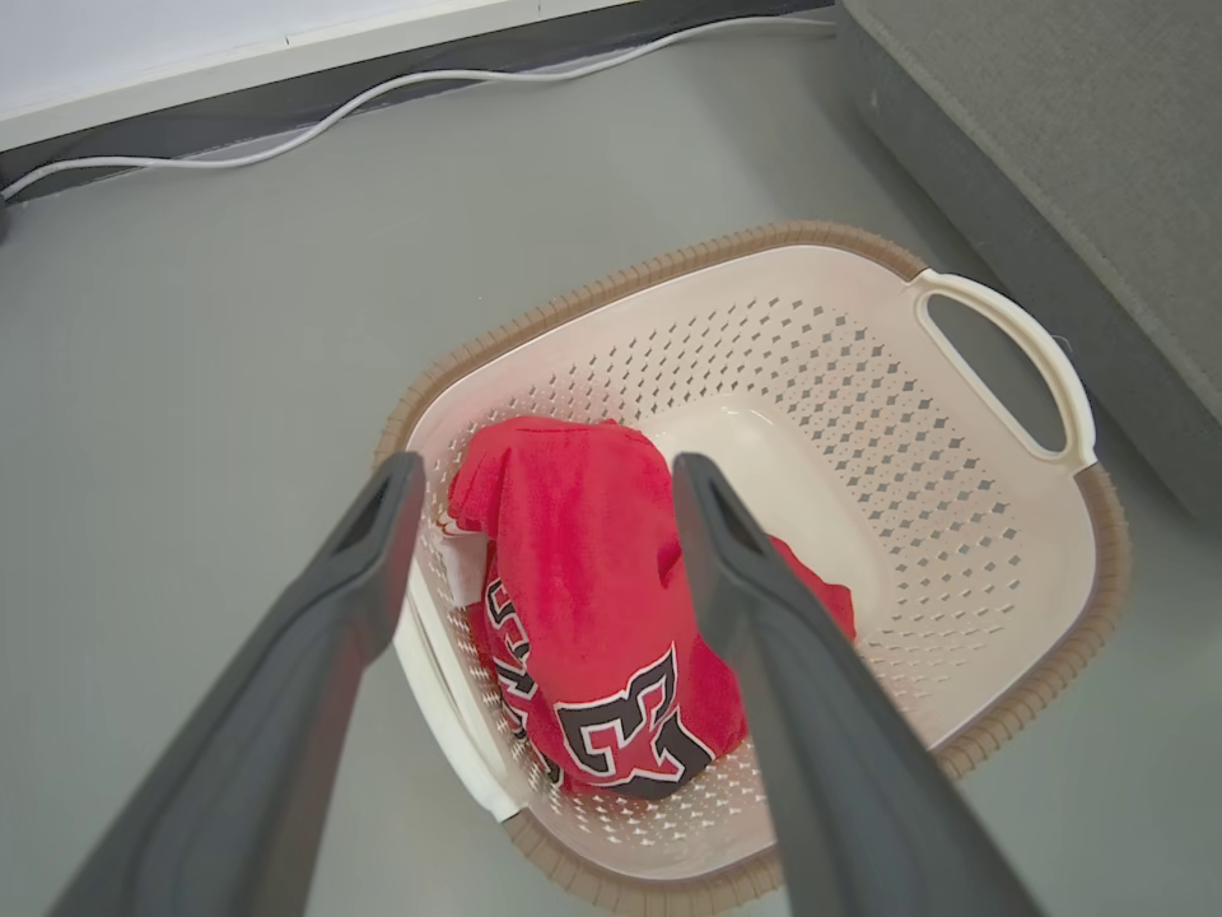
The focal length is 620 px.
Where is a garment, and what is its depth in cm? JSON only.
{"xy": [615, 683], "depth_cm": 23.5}
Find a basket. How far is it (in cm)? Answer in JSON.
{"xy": [758, 345], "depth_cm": 35.6}
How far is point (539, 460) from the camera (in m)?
0.261
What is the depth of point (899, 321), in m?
0.298
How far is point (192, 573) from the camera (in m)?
0.333
